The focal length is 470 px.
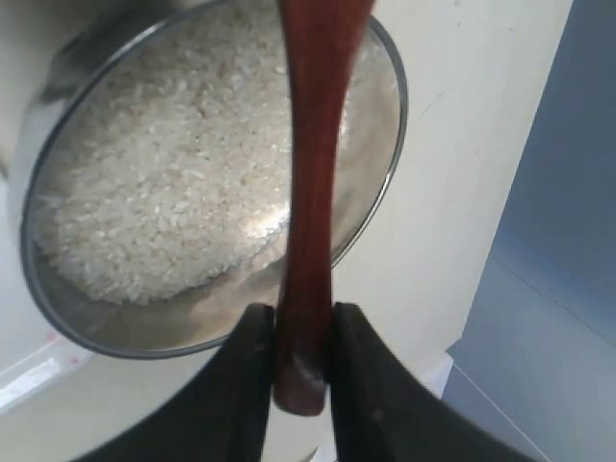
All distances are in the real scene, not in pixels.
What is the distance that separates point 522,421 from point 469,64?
1.054 m

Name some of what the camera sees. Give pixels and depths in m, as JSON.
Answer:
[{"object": "spoon", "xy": [313, 143], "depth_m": 0.088}]

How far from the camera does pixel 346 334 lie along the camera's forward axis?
0.098 m

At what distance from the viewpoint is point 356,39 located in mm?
81

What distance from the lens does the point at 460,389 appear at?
1252 millimetres

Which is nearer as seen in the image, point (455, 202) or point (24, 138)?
point (24, 138)

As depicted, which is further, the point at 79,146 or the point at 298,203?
the point at 79,146

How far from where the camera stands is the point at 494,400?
1.140m

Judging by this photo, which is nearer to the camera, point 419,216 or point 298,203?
point 298,203

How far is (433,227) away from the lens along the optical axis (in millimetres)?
405

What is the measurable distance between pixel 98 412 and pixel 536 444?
3.681 feet

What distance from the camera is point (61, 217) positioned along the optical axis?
0.138 m

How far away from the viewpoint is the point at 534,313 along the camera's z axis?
0.876m

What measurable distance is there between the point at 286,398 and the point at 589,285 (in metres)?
0.777

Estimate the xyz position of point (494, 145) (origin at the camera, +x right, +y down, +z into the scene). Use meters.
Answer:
(0.150, -0.051, 0.382)

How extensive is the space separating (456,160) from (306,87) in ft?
0.976

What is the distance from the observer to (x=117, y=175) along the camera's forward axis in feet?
0.488

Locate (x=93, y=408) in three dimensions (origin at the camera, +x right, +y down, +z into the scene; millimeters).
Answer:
(-119, 111, 267)
